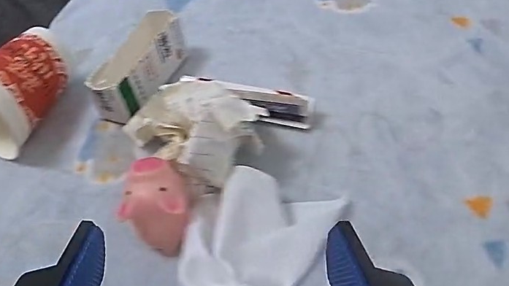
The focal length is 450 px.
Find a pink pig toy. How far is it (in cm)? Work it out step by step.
Location: (158, 204)
Opposite edges: (122, 195), (191, 216)
Span in the image = √((191 - 122)² + (216 - 195)²) = 72 px
Real span ≈ 3.6 cm
Distance from the camera = focal length × real span / span in the image = 450 × 3.6 / 72 = 22.5 cm
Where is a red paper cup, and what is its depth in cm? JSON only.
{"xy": [12, 87], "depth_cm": 27.2}
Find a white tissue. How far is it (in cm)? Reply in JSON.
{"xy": [260, 281], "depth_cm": 20.5}
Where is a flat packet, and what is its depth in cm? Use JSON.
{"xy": [278, 102], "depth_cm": 26.7}
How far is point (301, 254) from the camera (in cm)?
21.8
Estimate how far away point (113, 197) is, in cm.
26.5
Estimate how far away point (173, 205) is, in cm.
21.3
